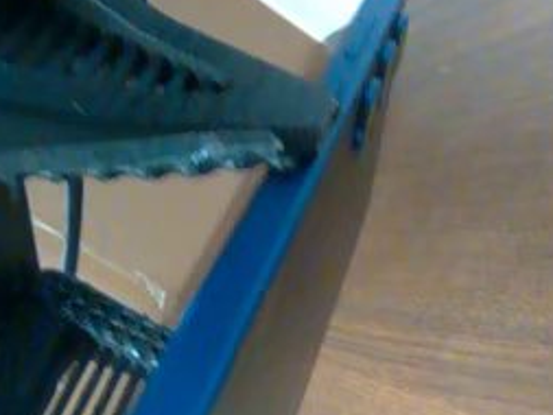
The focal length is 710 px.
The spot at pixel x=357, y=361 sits forty-six centimetres from the camera.
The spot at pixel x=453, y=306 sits forty-one centimetres from the camera.
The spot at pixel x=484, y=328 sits thirty-eight centimetres from the camera.
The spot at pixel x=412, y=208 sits fifty-one centimetres from the camera.
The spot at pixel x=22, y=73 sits ten centimetres from the camera.
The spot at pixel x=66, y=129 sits ten centimetres from the camera.
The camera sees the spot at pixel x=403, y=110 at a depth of sixty-three centimetres.
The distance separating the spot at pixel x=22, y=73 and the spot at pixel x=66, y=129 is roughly one centimetre.
